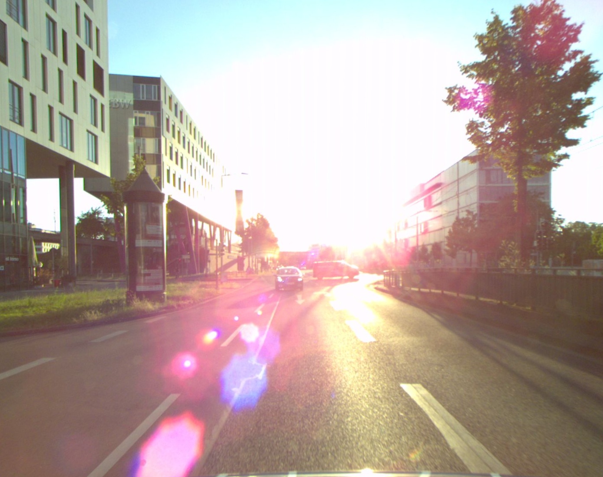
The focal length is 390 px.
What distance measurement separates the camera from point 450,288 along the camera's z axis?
44.6ft

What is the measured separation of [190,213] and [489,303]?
62918mm

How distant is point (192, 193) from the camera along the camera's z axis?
6973 centimetres

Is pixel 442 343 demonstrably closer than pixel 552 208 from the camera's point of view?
Yes

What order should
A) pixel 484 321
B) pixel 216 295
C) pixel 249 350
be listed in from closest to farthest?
pixel 249 350 → pixel 484 321 → pixel 216 295

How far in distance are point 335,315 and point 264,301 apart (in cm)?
648

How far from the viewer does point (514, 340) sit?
8.06 metres

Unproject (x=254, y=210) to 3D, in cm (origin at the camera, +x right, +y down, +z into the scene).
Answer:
(-916, -517, 7668)

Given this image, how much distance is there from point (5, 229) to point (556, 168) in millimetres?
29536

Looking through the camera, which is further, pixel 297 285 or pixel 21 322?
pixel 297 285

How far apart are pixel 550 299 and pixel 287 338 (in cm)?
568

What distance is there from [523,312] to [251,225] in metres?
66.8

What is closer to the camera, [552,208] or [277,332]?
[277,332]

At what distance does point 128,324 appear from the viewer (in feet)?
38.3

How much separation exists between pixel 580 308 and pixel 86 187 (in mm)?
58037

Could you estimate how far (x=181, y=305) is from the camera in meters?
15.2

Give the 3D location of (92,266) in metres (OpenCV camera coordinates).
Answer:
(-36.13, 4.88, 67.04)

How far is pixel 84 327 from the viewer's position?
10606 mm

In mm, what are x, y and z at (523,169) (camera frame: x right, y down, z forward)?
(5607, -1712, 10349)

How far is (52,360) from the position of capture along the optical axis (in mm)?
7191

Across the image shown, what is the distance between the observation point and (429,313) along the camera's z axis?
12.6m

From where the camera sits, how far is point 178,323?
39.4 feet

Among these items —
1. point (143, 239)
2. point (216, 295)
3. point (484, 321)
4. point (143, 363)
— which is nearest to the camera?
point (143, 363)
